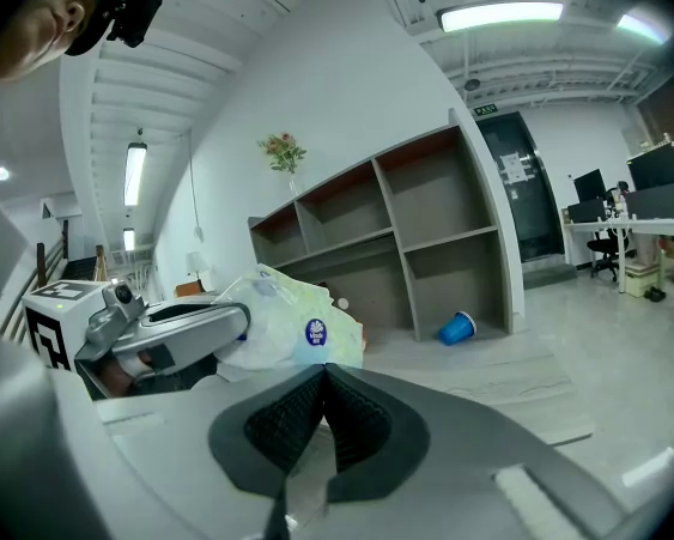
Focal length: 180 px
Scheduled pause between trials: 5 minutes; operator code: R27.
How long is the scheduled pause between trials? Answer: 5 minutes
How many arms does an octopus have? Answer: An octopus has eight arms.
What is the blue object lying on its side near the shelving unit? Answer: A blue cup
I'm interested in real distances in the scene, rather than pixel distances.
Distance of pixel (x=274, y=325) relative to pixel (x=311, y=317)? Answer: Approximately 2.9 centimeters
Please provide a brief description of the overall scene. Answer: The photo shows an indoor office-like space with white walls, bright ceiling lights and a grey shelving unit standing on a pale wood-grain surface. A pale plastic-wrapped pack and a blue cup rest near the shelves, and a vase of flowers stands above them. A gripper occupies the foreground, a second gripper device is on the left, and desks with monitors are visible on the right.
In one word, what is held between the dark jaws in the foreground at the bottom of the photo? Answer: Nothing
